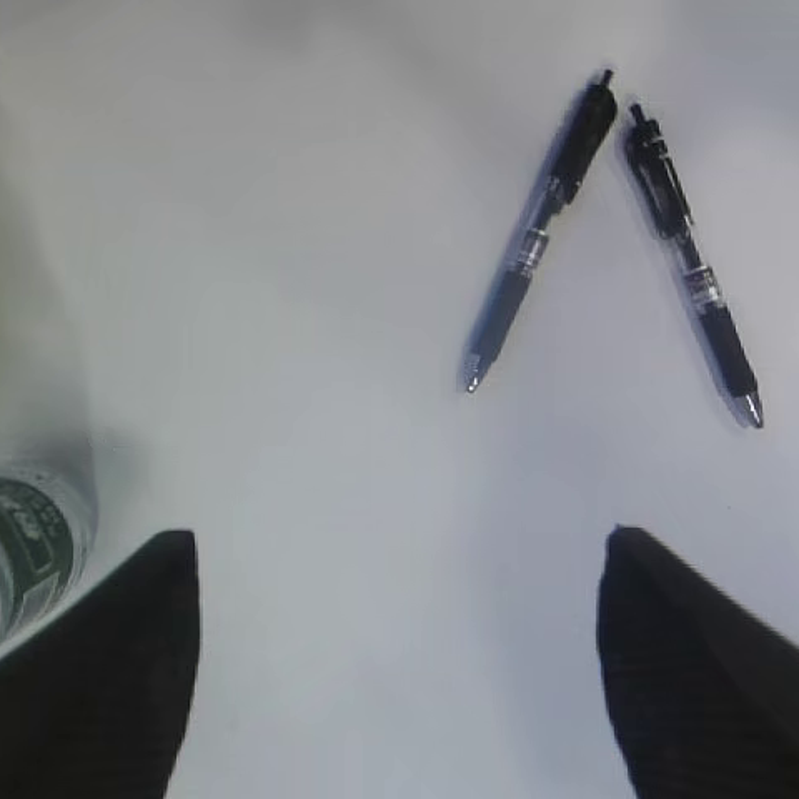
Q1. Move the end effector until it points at the black pen at (645, 148) — how far in each direction, sideways and vertical?
A1. 10.5 centimeters right and 3.7 centimeters up

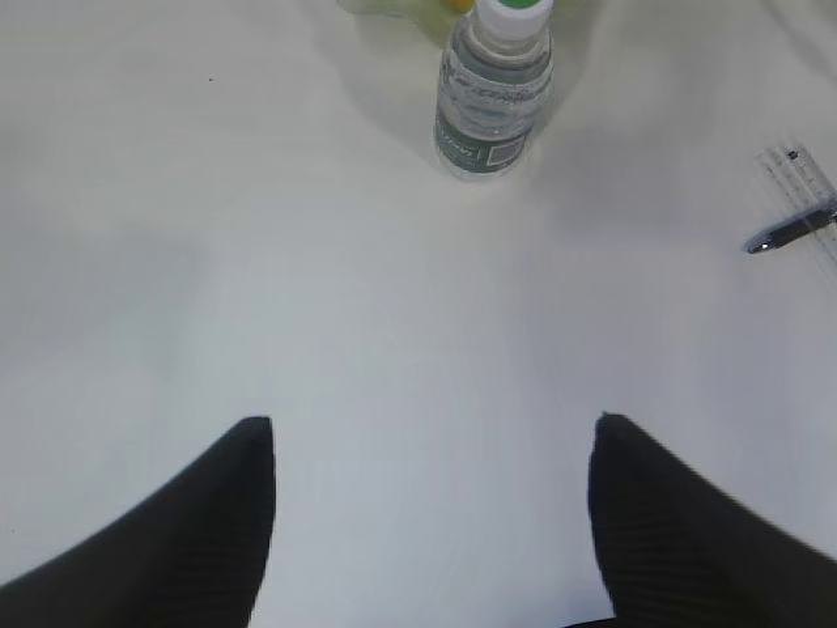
Q2. Move the end effector until it points at the bottle at (495, 75) — how far in each direction, sideways and vertical?
A2. 3.2 centimeters right and 5.9 centimeters up

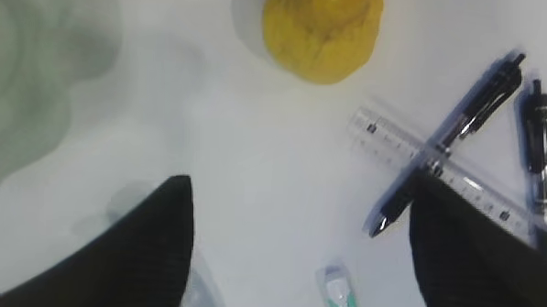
Q3. Move the end effector until it points at the yellow pear at (322, 12) — how far in each direction, sideways and vertical?
A3. 1.1 centimeters right and 3.0 centimeters up

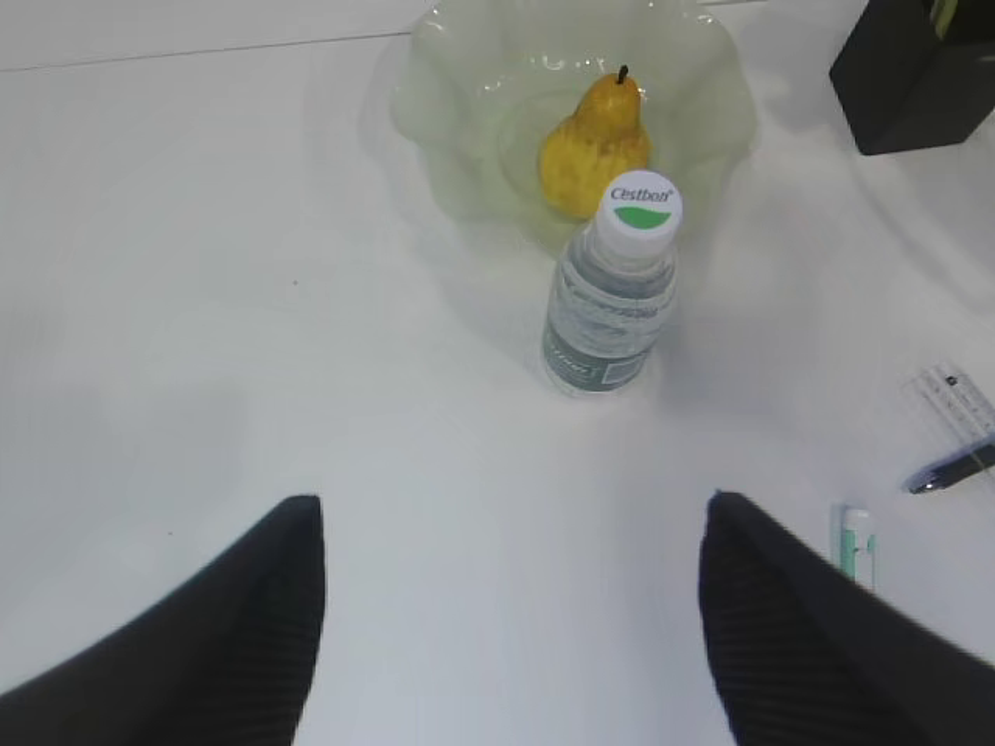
Q4. Move the end effector until it points at the yellow pear at (599, 143) — how far in each direction, sideways and vertical?
A4. 5.3 centimeters right and 2.4 centimeters up

